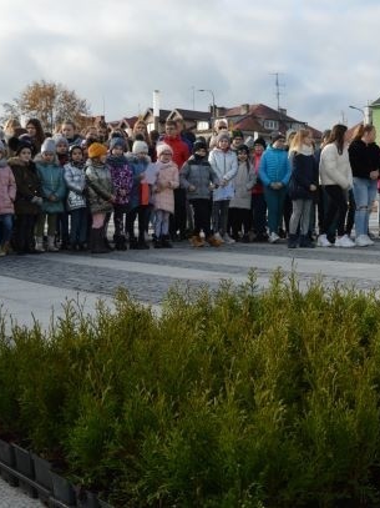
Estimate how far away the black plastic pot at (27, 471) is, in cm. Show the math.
Opposite edges: (12, 444), (34, 497)
Real size ≈ 23.4 cm
Size in the image = √((34 - 12)² + (497 - 444)²) = 57 px
Focal length ≈ 790 px
Distance from the camera = focal length · real size / size in the image = 790 · 23.4 / 57 = 324.3 cm
